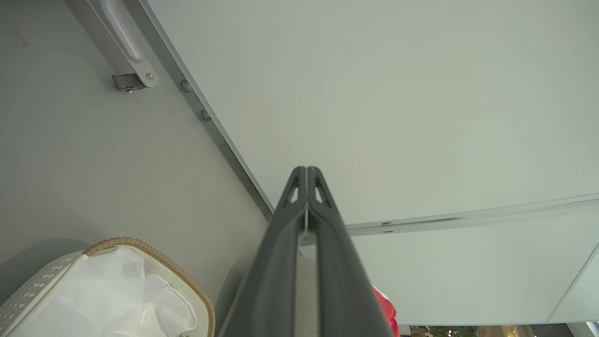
<question>How much distance separates the camera from pixel (538,60)?</question>
<answer>448 mm</answer>
<question>Is the separation between pixel (465,318) and the camera under 900 mm? (yes/no)</question>
<answer>no</answer>
<question>Of pixel (130,267) and pixel (199,239), which sits deeper in the scene?</question>
<answer>pixel (199,239)</answer>
<question>Measure the straight-line distance from pixel (221,297) to pixel (538,60).</question>
<answer>970 mm</answer>
<question>I want to know how far pixel (221,297) is from the camera.</question>
<answer>650 mm</answer>
<question>the camera and pixel (389,150) less than 300 mm apart? (yes/no)</question>
<answer>no</answer>
